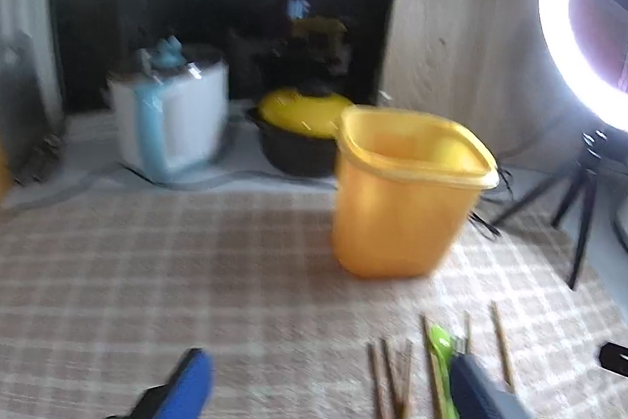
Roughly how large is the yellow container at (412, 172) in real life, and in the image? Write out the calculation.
Actual size ≈ 12.6 cm
Edge pixels: (337, 190), (478, 198)
Apparent size = √((478 - 337)² + (198 - 190)²) = 141 px
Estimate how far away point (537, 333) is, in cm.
33.4
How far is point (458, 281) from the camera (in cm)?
37.5
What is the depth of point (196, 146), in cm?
43.3
